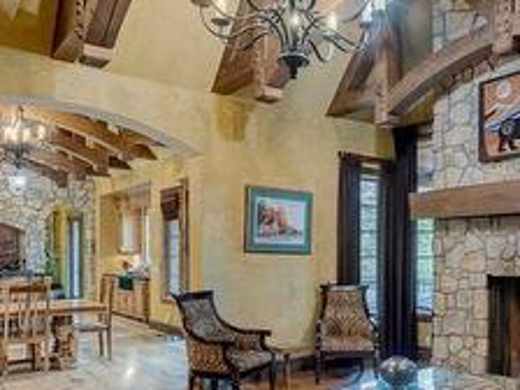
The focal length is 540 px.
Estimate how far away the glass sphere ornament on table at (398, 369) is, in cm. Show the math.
Edges: (378, 369), (418, 369)
Real span ≈ 25.7 cm
Span in the image = 418 − 378 = 40 px
Distance from the camera = focal length × real span / span in the image = 540 × 25.7 / 40 = 346.9 cm
